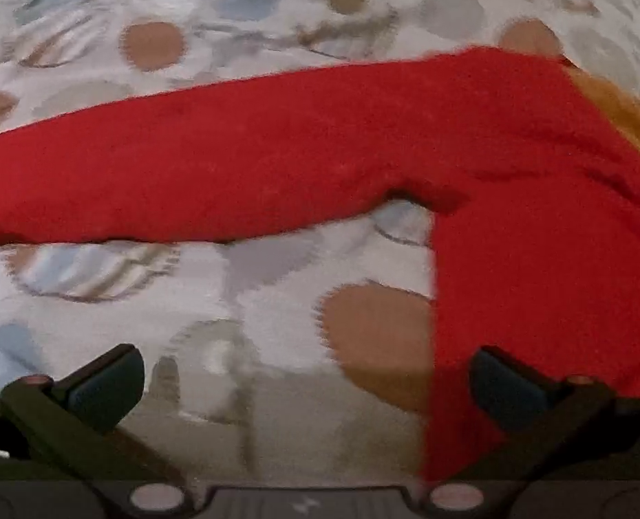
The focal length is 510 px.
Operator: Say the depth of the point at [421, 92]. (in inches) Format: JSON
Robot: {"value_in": 11.5}
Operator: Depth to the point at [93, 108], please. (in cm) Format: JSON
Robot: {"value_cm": 28.2}
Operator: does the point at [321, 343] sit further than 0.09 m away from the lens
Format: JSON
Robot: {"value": true}
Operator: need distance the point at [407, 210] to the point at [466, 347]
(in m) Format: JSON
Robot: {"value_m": 0.092}
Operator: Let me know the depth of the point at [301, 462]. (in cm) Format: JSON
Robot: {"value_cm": 15.1}
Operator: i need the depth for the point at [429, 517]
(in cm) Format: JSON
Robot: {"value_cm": 5.8}
